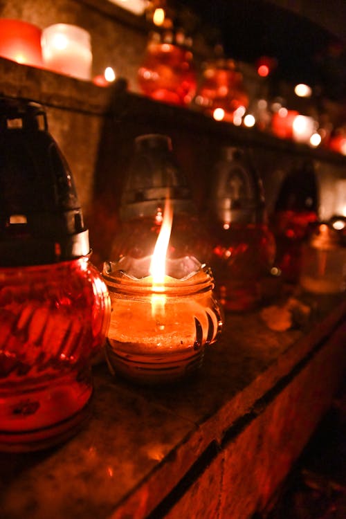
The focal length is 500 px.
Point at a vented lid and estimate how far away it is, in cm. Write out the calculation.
Position in the image: (153, 179)
Opposite edges: (151, 214), (156, 134)
Size in pixels = √((156 − 151)² + (214 − 134)²) = 80 px
True size ≈ 8.2 cm
Depth = focal length × true size / size in pixels = 500 × 8.2 / 80 = 51.2 cm
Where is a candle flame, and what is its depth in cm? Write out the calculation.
Position in the image: (160, 265)
Opposite edges: (159, 329), (166, 198)
Size in pixels = √((166 − 159)² + (329 − 198)²) = 131 px
True size ≈ 10.5 cm
Depth = focal length × true size / size in pixels = 500 × 10.5 / 131 = 40.1 cm
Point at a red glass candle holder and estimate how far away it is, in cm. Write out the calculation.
Position in the image: (239, 232)
Opposite edges: (234, 148), (243, 310)
Size in pixels = √((243 − 234)² + (310 − 148)²) = 162 px
True size ≈ 18.4 cm
Depth = focal length × true size / size in pixels = 500 × 18.4 / 162 = 56.8 cm
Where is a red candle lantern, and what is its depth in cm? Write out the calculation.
Position in the image: (168, 70)
Opposite edges: (162, 34), (173, 104)
Size in pixels = √((173 − 162)² + (104 − 34)²) = 71 px
True size ≈ 8.9 cm
Depth = focal length × true size / size in pixels = 500 × 8.9 / 71 = 62.7 cm
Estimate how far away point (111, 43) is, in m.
0.672
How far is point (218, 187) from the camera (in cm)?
57.2
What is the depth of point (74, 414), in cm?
35.8
